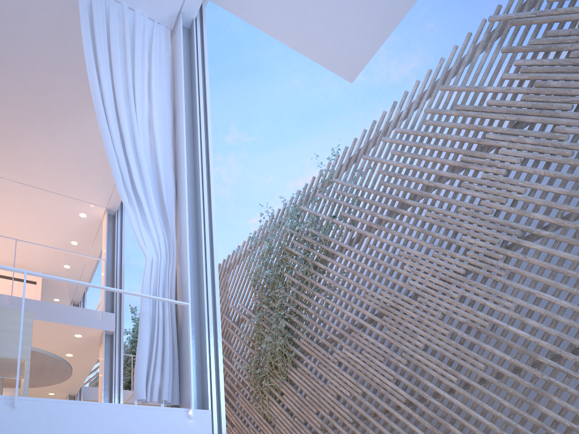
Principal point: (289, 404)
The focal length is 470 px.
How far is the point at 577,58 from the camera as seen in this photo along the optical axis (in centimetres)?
266

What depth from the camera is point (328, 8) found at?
2890 millimetres

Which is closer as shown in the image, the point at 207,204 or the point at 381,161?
the point at 207,204

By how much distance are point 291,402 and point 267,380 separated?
42 centimetres

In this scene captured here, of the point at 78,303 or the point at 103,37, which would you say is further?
the point at 78,303

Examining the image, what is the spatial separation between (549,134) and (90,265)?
4260 millimetres

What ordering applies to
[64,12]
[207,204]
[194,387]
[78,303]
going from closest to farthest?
1. [194,387]
2. [207,204]
3. [64,12]
4. [78,303]

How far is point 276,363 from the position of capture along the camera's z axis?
440 cm

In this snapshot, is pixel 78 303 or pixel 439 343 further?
pixel 78 303

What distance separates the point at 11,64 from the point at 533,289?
3431 mm

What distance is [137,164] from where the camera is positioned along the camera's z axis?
7.71 feet

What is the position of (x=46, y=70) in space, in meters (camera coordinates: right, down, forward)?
(-1.52, -2.08, 2.90)

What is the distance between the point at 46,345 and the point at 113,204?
1.37 m

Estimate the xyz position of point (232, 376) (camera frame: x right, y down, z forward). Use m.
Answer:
(-0.64, -0.31, 5.21)

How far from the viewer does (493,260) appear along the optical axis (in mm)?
2926

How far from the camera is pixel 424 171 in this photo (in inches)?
135

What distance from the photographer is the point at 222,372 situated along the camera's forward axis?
215 centimetres

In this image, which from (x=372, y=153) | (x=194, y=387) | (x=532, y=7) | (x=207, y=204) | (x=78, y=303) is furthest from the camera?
(x=78, y=303)

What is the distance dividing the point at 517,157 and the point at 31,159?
3457 millimetres

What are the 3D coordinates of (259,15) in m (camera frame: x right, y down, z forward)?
(-0.18, -2.42, 2.90)

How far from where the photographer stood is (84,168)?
3.66 m

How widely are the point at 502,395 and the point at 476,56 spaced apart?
255cm

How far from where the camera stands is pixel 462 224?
3125 mm
